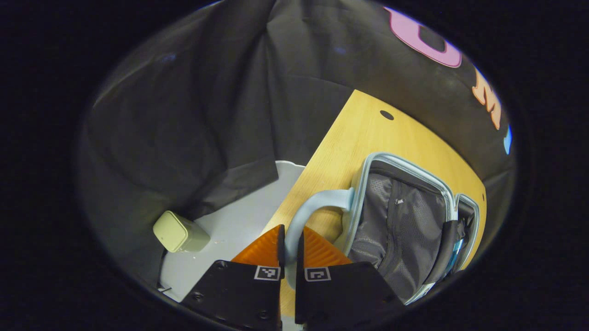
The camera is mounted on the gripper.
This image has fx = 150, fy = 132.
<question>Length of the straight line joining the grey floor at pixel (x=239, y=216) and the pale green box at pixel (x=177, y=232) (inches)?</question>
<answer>Around 17.2 inches</answer>
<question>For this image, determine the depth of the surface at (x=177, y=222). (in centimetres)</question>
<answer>Around 45.3 centimetres</answer>
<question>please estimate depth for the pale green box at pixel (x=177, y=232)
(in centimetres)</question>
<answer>Around 43.2 centimetres</answer>
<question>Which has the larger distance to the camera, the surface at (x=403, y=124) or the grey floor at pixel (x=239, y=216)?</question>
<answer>The grey floor at pixel (x=239, y=216)</answer>
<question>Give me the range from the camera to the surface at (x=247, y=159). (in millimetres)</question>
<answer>Around 744 millimetres</answer>
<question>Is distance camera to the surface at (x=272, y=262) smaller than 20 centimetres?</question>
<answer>Yep</answer>
